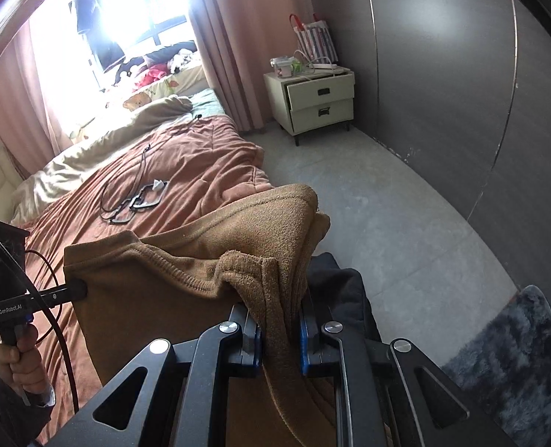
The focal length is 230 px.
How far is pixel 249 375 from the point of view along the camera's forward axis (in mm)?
70

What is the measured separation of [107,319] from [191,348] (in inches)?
4.36

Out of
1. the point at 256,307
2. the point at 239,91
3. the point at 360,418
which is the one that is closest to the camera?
the point at 360,418

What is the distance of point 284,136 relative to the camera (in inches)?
58.35

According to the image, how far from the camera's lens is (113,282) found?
13.2 centimetres

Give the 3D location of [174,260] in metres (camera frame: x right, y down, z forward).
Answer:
(-0.061, 0.022, 0.130)

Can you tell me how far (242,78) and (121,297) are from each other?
1418 millimetres

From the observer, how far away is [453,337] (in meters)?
0.511

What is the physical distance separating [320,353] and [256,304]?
1.26 inches

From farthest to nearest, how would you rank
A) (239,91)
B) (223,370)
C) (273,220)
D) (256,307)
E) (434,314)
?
1. (239,91)
2. (434,314)
3. (273,220)
4. (256,307)
5. (223,370)

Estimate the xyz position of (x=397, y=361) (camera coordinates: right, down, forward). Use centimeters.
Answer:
(3.8, 4.4, 5.8)

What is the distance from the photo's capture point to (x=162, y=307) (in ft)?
0.436

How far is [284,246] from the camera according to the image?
104 mm

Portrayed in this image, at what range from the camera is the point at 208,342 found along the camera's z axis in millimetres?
72

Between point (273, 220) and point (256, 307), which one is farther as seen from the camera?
point (273, 220)

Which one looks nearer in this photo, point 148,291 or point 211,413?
point 211,413

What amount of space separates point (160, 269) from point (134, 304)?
39 millimetres

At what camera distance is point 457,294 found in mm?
597

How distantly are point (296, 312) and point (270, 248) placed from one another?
0.032 m

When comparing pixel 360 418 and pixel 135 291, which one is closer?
pixel 360 418

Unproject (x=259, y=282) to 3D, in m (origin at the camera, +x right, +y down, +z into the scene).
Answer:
(-0.007, 0.024, 0.095)

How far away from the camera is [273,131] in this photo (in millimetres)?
1537

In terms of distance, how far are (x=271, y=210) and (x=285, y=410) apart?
3.92 inches
